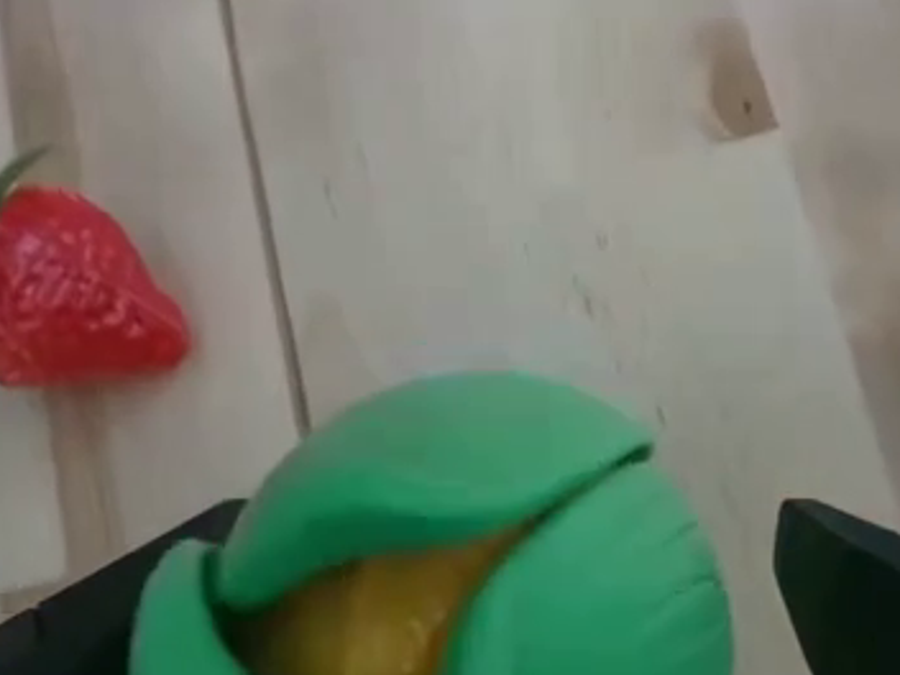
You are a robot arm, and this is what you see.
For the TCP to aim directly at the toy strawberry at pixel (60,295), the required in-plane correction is 69 millimeters left and 27 millimeters up.
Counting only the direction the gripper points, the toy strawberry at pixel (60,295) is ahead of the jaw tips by 21 millimeters.
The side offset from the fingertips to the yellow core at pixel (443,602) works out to 12 millimeters left.
